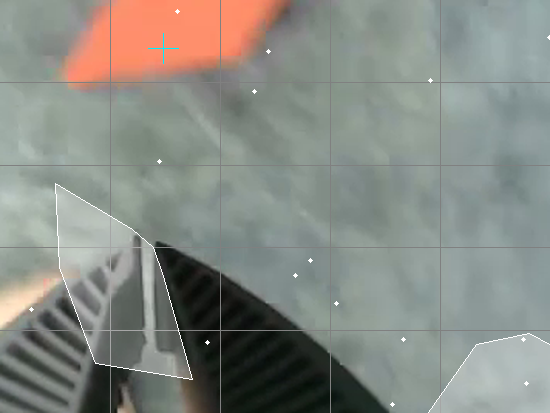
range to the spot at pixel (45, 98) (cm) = 14.2
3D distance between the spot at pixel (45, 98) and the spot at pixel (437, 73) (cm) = 8.1
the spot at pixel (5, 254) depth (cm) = 14.8
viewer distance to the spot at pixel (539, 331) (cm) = 15.9
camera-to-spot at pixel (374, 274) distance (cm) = 15.4
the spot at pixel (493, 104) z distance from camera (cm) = 14.8
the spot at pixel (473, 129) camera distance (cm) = 14.9
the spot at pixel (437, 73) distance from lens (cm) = 14.6
